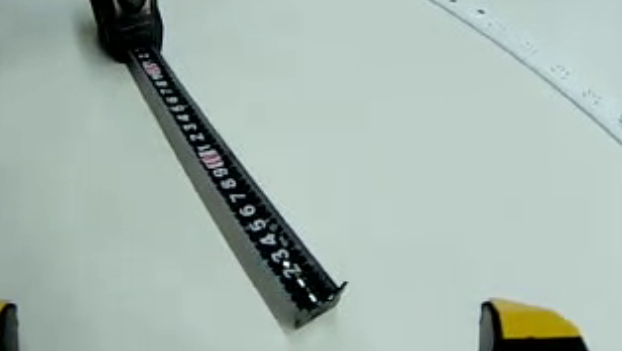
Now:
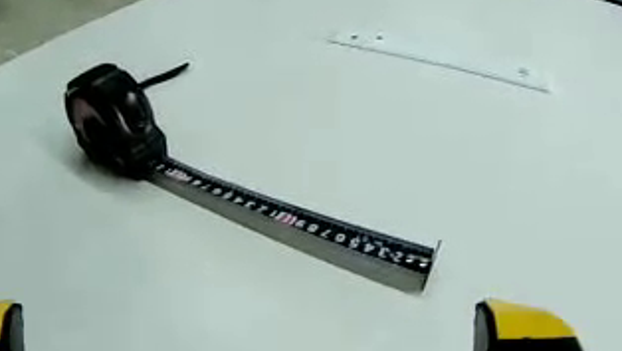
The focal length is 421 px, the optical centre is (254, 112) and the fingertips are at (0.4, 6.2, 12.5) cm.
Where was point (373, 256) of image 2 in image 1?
[264, 254]
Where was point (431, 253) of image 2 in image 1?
[332, 290]
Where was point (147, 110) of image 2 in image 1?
out of view
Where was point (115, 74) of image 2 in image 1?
out of view
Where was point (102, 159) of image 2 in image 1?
[100, 29]
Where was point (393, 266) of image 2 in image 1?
[276, 279]
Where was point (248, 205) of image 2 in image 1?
[188, 127]
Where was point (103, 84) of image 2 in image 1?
out of view
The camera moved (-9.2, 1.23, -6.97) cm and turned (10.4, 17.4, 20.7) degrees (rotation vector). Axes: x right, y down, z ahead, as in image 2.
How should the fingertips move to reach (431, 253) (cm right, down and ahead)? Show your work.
Same point in image 1: (332, 290)
Lens distortion: too large to triangulate
Depth ≈ 22.9 cm
Right of the camera ≈ 10.8 cm
Down from the camera ≈ 8.5 cm
From the fingertips = (right, down, depth) - fingertips = (10.8, 8.5, 22.9) - (0.4, 6.2, 12.5) = (10.4, 2.3, 10.4) cm
Between the fingers? no
